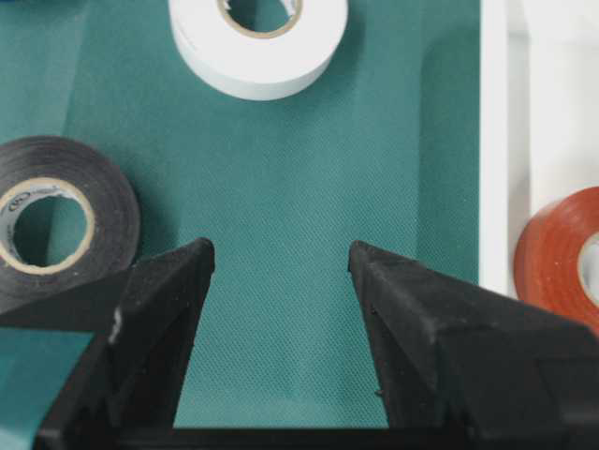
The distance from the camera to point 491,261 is 0.226 meters.
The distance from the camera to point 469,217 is 0.271 meters.
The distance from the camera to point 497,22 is 0.244 meters.
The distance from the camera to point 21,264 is 0.222 meters.
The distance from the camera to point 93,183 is 0.231 meters.
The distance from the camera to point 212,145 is 0.260 meters.
